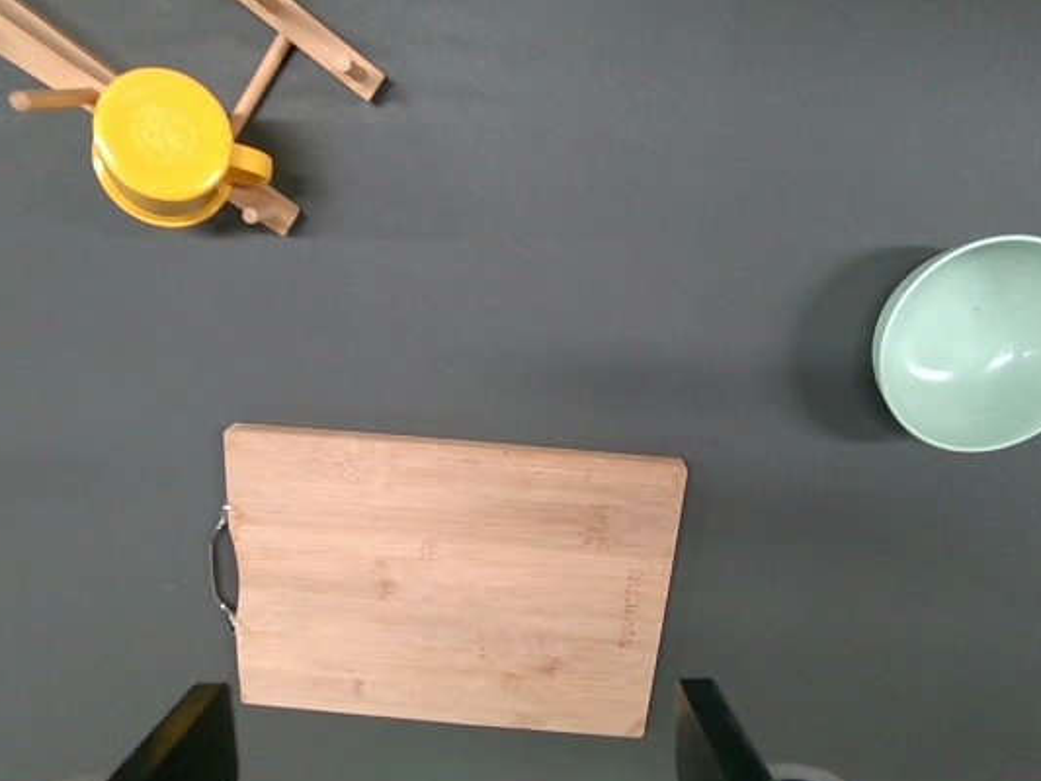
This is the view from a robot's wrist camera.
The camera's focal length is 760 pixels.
Would a 200 mm slot accommodate the cutting board widthwise?
Nope.
Say the depth of the cutting board. (in millimeters)
About 569 mm.
